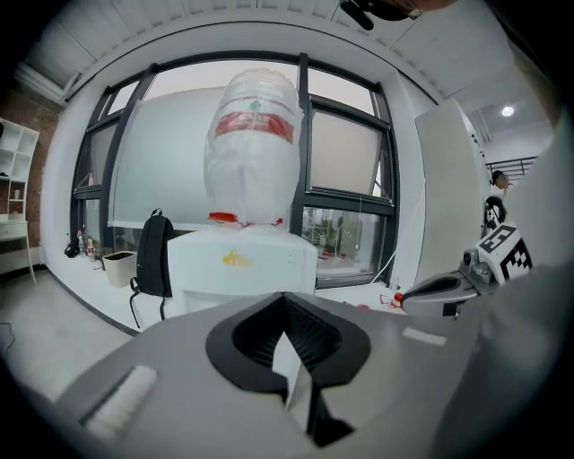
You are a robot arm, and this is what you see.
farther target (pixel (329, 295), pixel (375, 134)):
Pixel (375, 134).
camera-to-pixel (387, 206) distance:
1.02 metres.
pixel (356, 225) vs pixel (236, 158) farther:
Pixel (356, 225).
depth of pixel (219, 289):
0.23 metres.
